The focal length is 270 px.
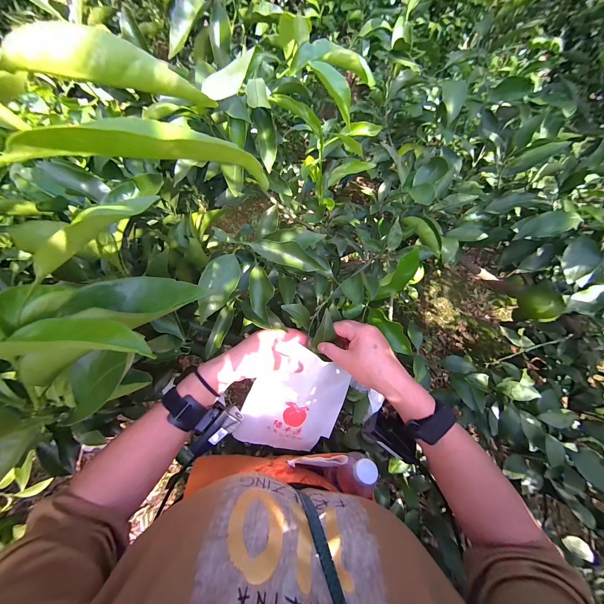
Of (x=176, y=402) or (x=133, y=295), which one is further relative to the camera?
(x=176, y=402)

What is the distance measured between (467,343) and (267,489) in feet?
5.32

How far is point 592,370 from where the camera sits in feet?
1.97

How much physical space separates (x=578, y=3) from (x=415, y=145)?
0.27m

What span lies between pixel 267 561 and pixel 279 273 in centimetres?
36.6

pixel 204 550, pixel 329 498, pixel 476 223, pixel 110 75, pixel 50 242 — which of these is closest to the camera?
pixel 110 75

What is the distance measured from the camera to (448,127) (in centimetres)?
46.9

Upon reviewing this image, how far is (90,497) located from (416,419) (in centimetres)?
35.3

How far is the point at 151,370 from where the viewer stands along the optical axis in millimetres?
435

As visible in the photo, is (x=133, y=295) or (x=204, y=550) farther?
(x=204, y=550)

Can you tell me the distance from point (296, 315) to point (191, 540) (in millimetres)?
246

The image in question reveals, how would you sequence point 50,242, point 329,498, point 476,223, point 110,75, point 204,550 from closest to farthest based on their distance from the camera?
point 110,75
point 50,242
point 204,550
point 329,498
point 476,223

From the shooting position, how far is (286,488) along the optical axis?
0.29m

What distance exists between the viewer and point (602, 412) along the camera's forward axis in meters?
0.64

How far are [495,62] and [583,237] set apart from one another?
0.33m

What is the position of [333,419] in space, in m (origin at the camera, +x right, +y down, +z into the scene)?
(0.054, 0.204, 0.461)

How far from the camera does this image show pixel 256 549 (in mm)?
224

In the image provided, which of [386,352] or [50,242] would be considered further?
[386,352]

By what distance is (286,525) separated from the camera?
247mm

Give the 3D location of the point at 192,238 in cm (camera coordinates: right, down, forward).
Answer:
(-15.6, -9.0, 37.8)

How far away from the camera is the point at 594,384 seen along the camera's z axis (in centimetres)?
60.9

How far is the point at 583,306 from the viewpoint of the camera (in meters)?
0.43

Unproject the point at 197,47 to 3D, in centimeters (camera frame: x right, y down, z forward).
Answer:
(-14.2, -34.7, 36.2)
